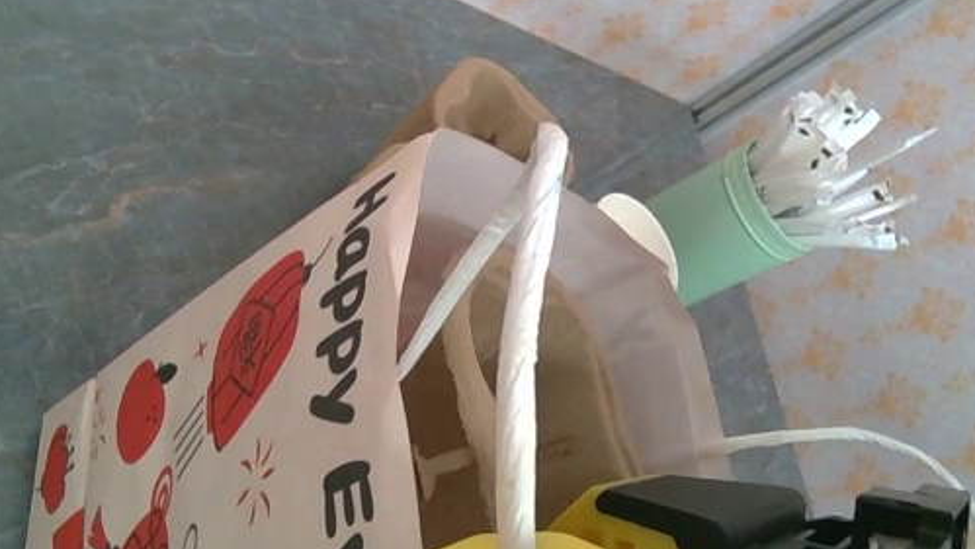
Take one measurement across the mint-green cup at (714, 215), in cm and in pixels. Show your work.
Physical size ≈ 9.7 cm
Opposite edges: (694, 174), (745, 277)
Size in pixels = √((745 − 694)² + (277 − 174)²) = 115 px
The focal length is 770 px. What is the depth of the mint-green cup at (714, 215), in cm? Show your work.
Depth = focal length × physical size ÷ size in pixels = 770 × 9.7 ÷ 115 = 64.9 cm
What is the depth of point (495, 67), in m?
0.51
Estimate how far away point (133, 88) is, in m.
0.45
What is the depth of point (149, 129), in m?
0.45
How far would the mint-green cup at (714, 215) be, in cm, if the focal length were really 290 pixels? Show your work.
Depth = focal length × physical size ÷ size in pixels = 290 × 9.7 ÷ 115 = 24.5 cm
